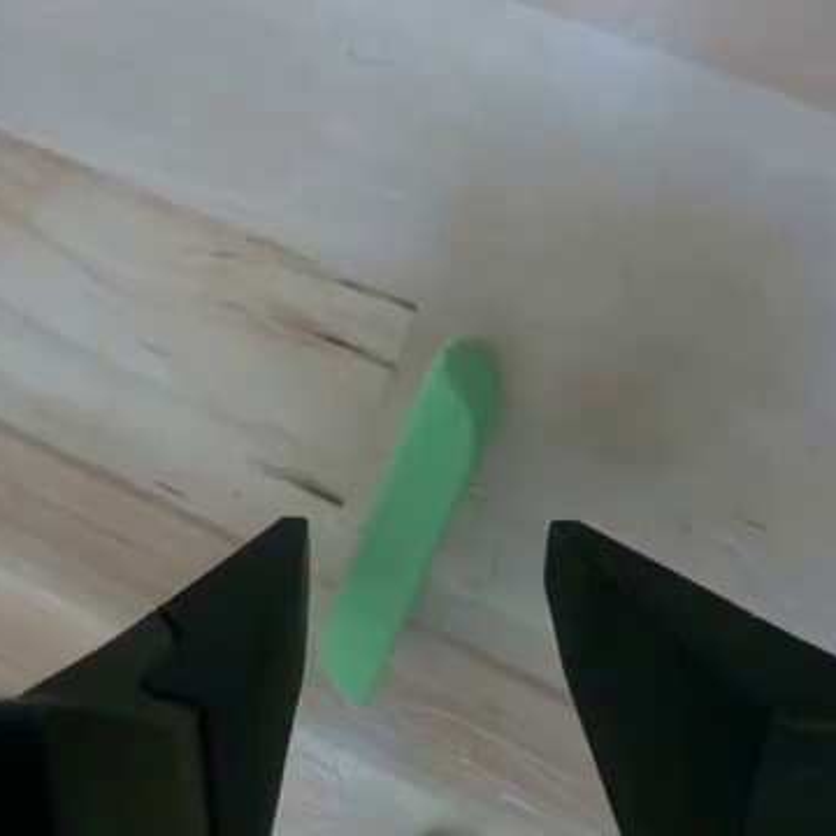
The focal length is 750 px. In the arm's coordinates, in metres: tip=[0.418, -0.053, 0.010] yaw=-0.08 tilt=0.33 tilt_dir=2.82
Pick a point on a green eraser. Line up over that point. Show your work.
Green eraser: pixel (458, 402)
Going straight down, the gripper lands at: (451, 510)
Error right in the image ≈ 0.001 m
Error up in the image ≈ 0.018 m
Image right, in the arm's axes = (cos(yaw), sin(yaw)) = (cos(-0.08), sin(-0.08)) = (0.997, -0.080)
Image up, in the arm's axes = (-sin(yaw), cos(yaw)) = (0.080, 0.997)
Move = error right × image right + error up × image up = 0.001 × (0.997, -0.080) + 0.018 × (0.080, 0.997) = (0.002, 0.018) m
Target = tip + move = (0.418, -0.053) + (0.002, 0.018) = (0.420, -0.035) m
Length of the move = √(0.002² + 0.018²) = 0.018 m
Already lined up (within 0.02 m)? 0.018 < 0.02, so yes
